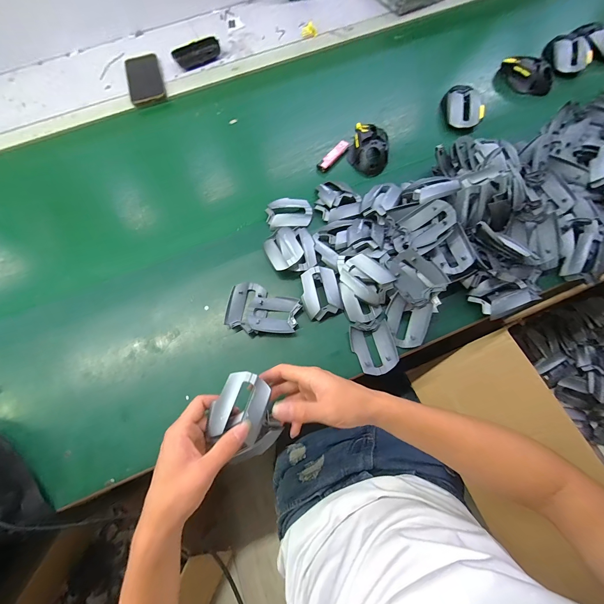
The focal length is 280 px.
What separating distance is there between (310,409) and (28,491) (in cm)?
40.0

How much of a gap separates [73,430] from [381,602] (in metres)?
0.43

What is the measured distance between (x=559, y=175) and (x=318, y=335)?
1.556 feet

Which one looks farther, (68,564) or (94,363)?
(68,564)

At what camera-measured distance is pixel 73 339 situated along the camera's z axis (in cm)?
44.7

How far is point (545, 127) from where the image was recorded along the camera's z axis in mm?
507

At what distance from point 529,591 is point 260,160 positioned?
68.4cm

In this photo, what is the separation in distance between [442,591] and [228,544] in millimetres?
850

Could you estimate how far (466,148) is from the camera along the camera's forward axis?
51.6cm

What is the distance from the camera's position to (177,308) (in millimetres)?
457

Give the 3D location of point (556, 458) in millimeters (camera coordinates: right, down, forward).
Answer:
(279, 172, 312)

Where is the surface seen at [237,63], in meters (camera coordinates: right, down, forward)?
(-0.143, -0.529, 0.631)

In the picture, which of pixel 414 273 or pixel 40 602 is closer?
pixel 414 273

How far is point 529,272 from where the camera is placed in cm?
43.2

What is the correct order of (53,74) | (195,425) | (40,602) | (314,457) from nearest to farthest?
(195,425) → (314,457) → (53,74) → (40,602)

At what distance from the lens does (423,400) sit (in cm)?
48.9

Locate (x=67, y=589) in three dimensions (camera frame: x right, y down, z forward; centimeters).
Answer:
(-71.4, 87.5, 86.3)

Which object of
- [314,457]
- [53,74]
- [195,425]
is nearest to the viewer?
[195,425]

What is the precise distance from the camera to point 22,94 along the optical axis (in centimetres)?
64.4

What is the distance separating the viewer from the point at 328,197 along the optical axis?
1.591 ft

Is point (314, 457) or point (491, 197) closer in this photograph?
point (491, 197)

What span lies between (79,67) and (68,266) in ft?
1.72

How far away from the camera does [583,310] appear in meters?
0.60
